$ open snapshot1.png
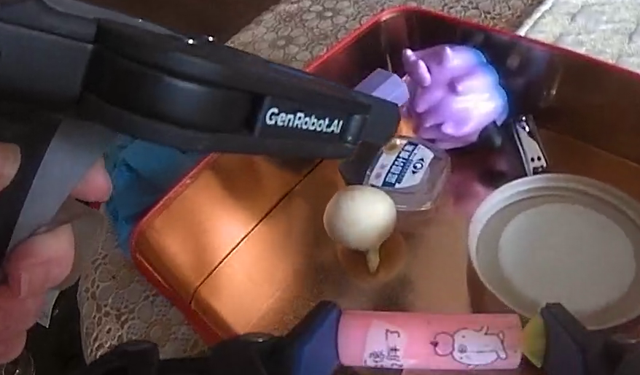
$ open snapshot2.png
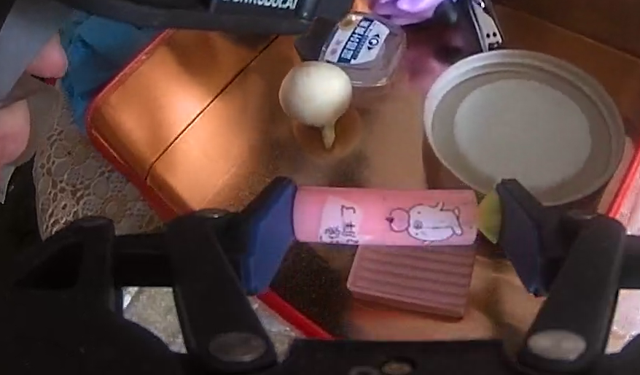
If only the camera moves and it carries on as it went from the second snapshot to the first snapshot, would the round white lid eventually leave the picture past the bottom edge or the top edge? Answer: the bottom edge
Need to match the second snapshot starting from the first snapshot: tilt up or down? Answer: down
